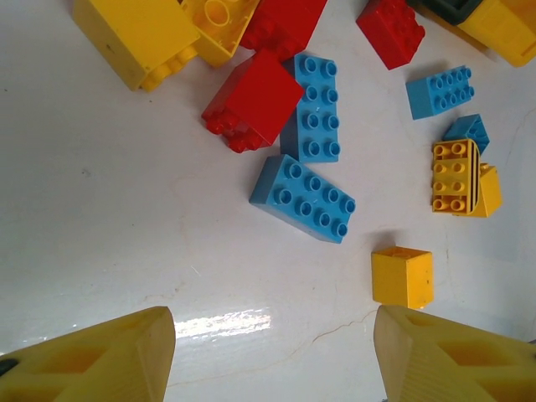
Suppose the long blue brick at 310,136 were placed in the yellow brick at 146,38's spot. Would it appear larger in the camera image than it does now?
yes
In a depth map where nearer surfaces are rendered brighter, which of the yellow brick at 146,38 or the long blue brick at 310,136 would appear darker?
the long blue brick
The small yellow block at 403,271 is not as close as the long blue brick at 310,136 to which side edge of the photo, right or left?
left
From the camera's view, can you rule out the yellow brick at 146,38 being to the left of the small yellow block at 403,271?
no
Would the test x > width / 2 evaluate to true for the yellow brick at 146,38?
no
